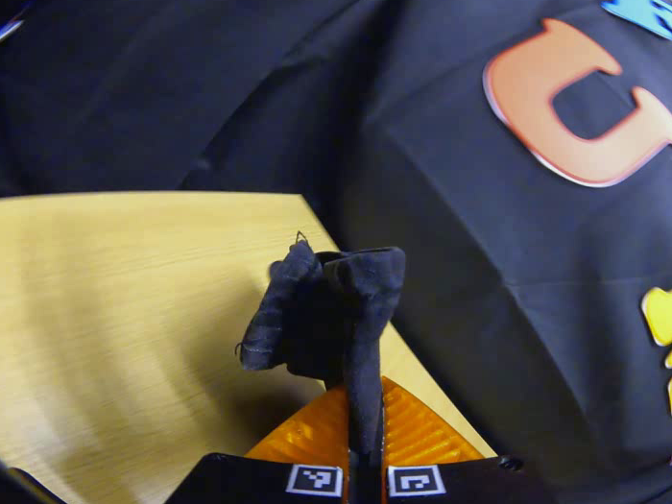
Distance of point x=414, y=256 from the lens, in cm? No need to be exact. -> 39
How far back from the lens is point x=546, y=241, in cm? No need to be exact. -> 31
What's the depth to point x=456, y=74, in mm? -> 337
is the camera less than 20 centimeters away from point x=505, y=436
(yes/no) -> no
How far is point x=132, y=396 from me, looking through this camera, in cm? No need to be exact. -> 13
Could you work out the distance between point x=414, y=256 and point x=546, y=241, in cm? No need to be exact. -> 17
